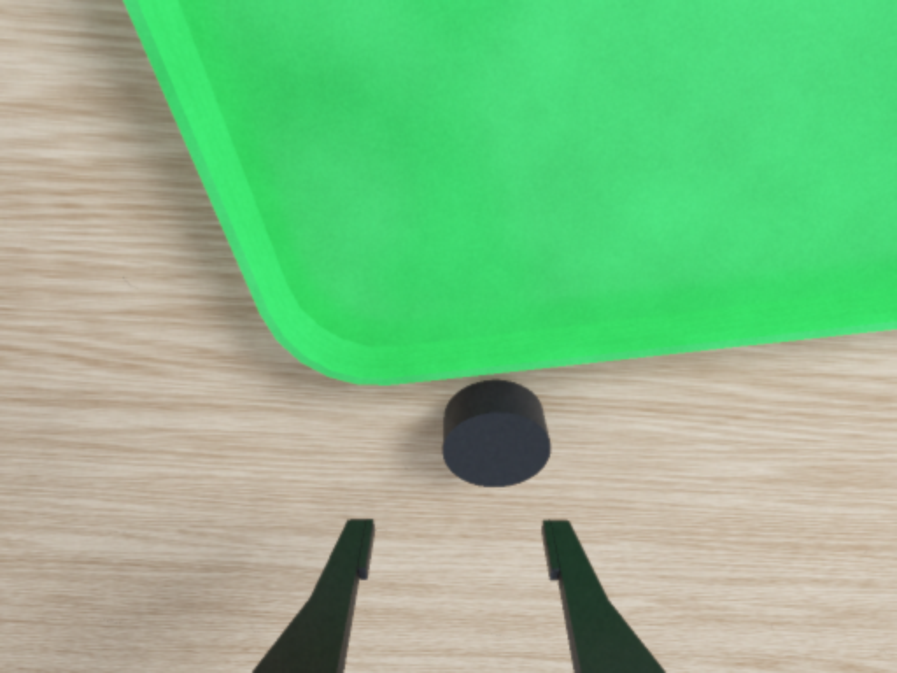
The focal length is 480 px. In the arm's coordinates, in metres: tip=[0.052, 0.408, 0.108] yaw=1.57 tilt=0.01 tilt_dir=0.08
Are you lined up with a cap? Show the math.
Cap: at (494, 433)
Spot straight below the gripper: (457, 385)
Offset right in the picture ≈ 0.013 m
Offset up in the picture ≈ -0.008 m
Picture right, in the arm's axes = (cos(yaw), sin(yaw)) = (cos(1.57), sin(1.57)) = (0.001, 1.000)
Picture up, in the arm's axes = (-sin(yaw), cos(yaw)) = (-1.000, 0.001)
Move = offset right × picture right + offset up × picture up = 0.013 × (0.001, 1.000) + (-0.008) × (-1.000, 0.001) = (0.008, 0.013) m
Target = tip + move = (0.052, 0.408) + (0.008, 0.013) = (0.060, 0.421) m
Distance to move = √(0.008² + 0.013²) = 0.015 m
Lined up (within 0.02 m)? 0.015 < 0.02, so yes
